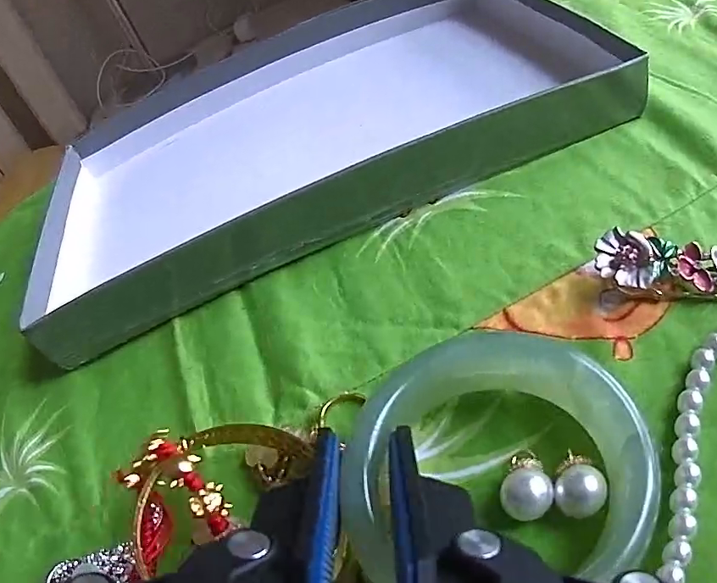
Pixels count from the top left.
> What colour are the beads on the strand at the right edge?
Pearly white
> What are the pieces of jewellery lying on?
A bright green patterned cloth
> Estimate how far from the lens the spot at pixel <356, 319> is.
16.8 cm.
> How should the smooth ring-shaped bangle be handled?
Grip it gently and avoid dropping it
